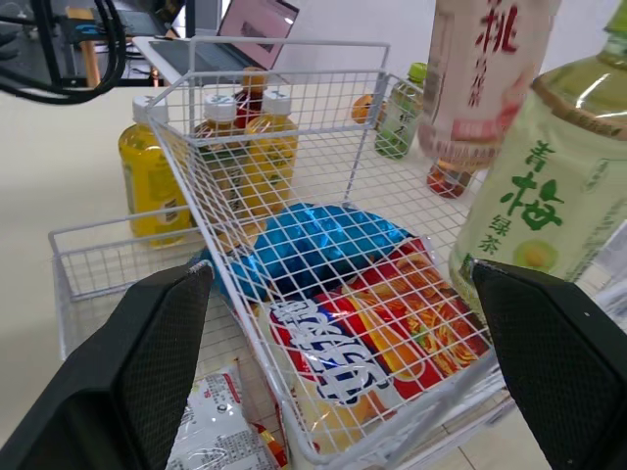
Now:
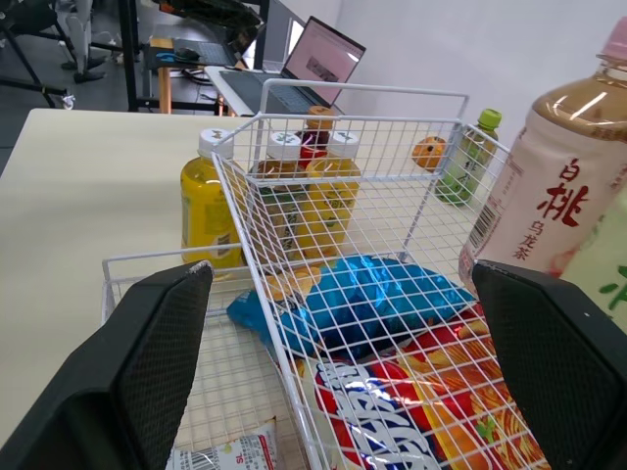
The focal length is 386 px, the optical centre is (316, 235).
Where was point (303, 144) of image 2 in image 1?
[236, 102]
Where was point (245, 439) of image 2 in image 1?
[210, 377]
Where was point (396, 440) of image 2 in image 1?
[344, 355]
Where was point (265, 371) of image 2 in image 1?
[224, 322]
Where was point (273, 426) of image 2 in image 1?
[236, 365]
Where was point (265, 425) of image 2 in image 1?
[229, 365]
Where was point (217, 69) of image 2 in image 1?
[145, 39]
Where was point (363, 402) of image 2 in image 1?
[314, 329]
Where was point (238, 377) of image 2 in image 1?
hidden
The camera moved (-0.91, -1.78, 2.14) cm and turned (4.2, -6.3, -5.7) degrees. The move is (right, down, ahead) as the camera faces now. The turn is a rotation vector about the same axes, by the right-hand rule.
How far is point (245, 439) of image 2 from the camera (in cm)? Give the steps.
Same point in image 1: (210, 377)
Lens distortion: small
Corrected for the turn = (210, 377) rotated by (-4.2, 6.3, 5.7) degrees = (237, 397)
Disparity in y = 397 - 439 = -42 px
Pixels from centre = 397 - 235 = 162 px
Depth = (focal length * move down - pixels from centre * move ahead) / disparity = (386 * (-1.78) - 162 * 2.14) / (-42) = (-687.08 - 346.68) / (-42) = -1033.76 / (-42) = 24.6 cm
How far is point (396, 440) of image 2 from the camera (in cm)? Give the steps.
Same point in image 1: (344, 355)
Lens distortion: small
Corrected for the turn = (344, 355) rotated by (-4.2, 6.3, 5.7) degrees = (374, 393)
Disparity in y = 393 - 440 = -47 px
Pixels from centre = 393 - 235 = 158 px
Depth = (focal length * move down - pixels from centre * move ahead) / disparity = (386 * (-1.78) - 158 * 2.14) / (-47) = (-687.08 - 338.12) / (-47) = -1025.2 / (-47) = 21.8 cm
